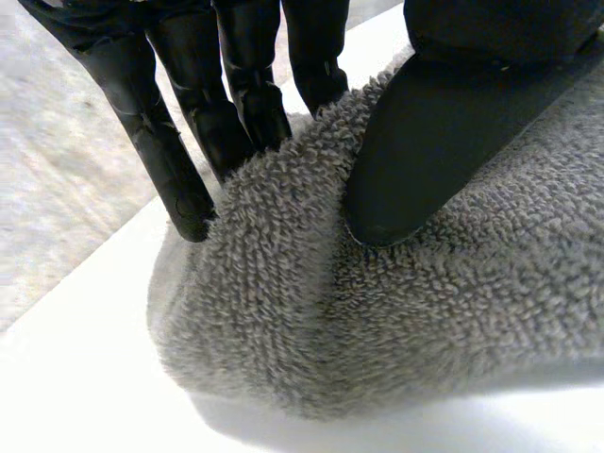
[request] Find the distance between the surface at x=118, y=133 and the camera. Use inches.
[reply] 20.6 inches
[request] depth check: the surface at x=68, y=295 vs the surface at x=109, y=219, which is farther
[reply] the surface at x=109, y=219
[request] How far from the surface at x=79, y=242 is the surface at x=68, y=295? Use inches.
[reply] 4.3 inches
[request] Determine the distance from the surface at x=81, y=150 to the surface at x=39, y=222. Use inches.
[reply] 4.2 inches
